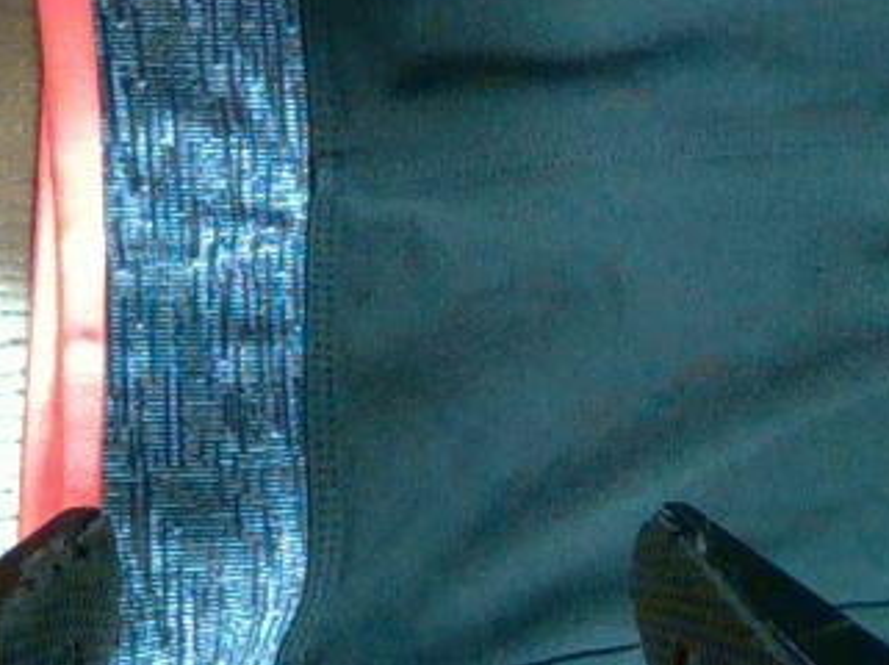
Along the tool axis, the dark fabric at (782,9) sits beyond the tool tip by 0.130 m.
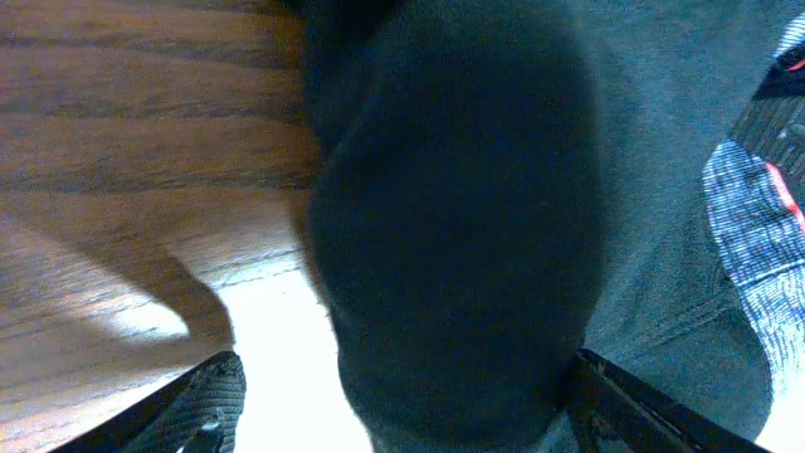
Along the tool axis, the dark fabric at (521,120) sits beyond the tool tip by 0.019 m.
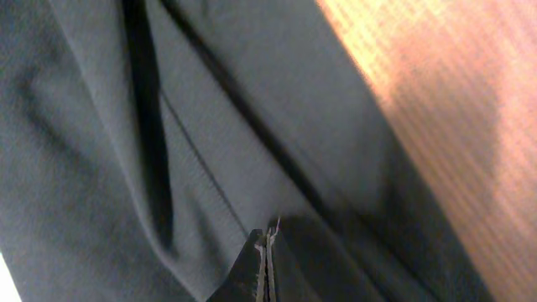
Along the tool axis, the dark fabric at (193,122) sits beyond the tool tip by 0.042 m.
